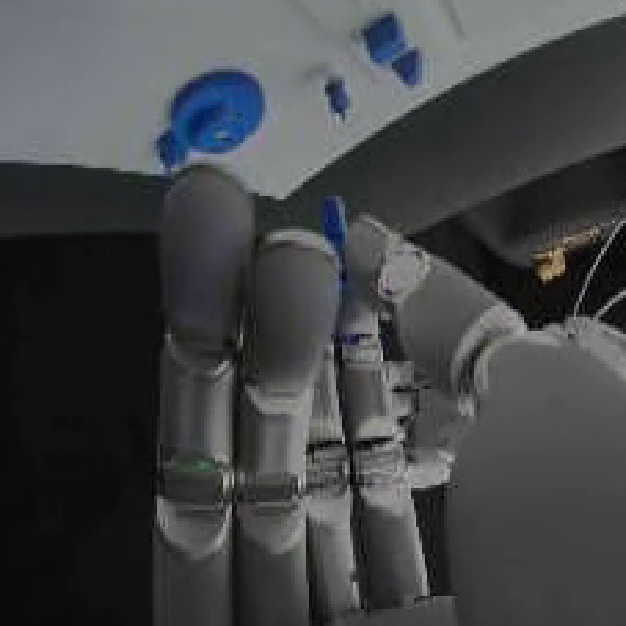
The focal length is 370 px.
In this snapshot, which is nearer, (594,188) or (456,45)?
(456,45)

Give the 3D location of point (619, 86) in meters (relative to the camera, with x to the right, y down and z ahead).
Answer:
(0.323, -0.228, 0.302)

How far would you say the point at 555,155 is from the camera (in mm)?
490

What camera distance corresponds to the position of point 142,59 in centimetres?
18.8

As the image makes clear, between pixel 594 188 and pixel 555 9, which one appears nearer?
pixel 555 9

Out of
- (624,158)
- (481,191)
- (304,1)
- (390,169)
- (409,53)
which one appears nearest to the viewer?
(304,1)

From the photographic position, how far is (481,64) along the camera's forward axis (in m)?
0.264

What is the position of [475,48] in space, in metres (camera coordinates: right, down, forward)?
(0.110, -0.166, 0.242)

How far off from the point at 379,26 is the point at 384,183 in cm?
28.5

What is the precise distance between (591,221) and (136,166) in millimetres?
1487

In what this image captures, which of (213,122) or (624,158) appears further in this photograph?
(624,158)

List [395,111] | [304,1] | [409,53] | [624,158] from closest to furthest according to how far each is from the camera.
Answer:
1. [304,1]
2. [409,53]
3. [395,111]
4. [624,158]

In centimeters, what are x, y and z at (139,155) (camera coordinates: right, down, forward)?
(-13.0, -9.3, 26.3)

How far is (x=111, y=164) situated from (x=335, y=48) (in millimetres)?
167

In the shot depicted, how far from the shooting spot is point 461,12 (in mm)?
204

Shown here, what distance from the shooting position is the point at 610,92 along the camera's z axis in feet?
1.037

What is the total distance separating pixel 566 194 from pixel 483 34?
4.184 feet

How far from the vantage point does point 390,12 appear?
0.199 m

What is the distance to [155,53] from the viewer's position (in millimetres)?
189

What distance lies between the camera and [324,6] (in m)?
0.191

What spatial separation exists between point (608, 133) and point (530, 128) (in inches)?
7.00

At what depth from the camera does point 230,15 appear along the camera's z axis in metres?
0.182

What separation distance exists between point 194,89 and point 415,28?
0.139 m
